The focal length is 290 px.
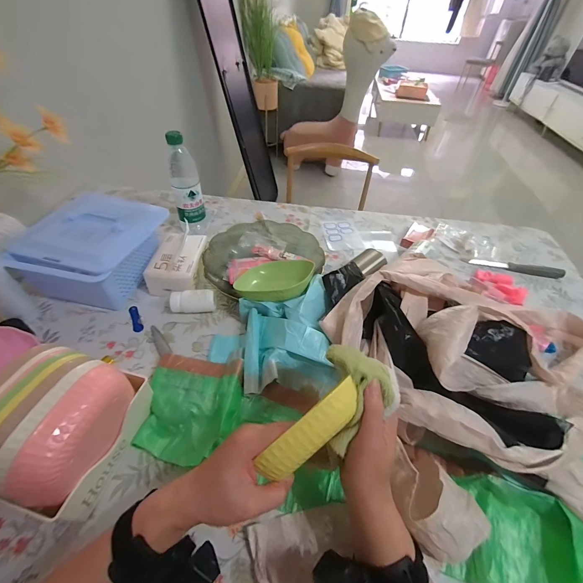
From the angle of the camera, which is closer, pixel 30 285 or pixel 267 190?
pixel 30 285

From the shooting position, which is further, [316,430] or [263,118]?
[263,118]

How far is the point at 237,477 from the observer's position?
26.6 cm

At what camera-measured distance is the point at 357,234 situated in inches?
29.46

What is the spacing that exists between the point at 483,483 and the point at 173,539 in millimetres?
372

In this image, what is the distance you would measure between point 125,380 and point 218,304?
0.230m

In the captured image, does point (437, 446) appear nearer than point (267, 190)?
Yes

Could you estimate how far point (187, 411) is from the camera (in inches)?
16.45

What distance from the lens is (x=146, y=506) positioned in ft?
0.911

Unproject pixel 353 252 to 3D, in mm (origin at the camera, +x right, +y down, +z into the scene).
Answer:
(149, -93, 693)

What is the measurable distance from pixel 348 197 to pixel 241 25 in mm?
1475

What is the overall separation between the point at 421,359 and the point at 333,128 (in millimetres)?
2348

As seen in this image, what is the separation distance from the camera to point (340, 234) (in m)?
0.744

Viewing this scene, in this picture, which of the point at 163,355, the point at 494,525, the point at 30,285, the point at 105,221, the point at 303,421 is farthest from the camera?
the point at 30,285

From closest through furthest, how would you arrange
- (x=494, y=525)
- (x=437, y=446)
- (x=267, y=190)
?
(x=494, y=525) < (x=437, y=446) < (x=267, y=190)

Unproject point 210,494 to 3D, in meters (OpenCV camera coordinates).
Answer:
(-0.070, 0.176, 0.260)

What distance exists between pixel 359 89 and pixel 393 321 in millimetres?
2269

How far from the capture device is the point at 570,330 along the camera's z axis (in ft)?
1.769

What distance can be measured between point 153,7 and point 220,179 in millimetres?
997

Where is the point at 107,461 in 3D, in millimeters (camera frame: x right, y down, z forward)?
(-222, 205, 360)

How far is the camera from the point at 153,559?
27.1cm

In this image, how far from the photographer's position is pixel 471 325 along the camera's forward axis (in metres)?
0.402

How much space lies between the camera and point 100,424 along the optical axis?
0.325 meters
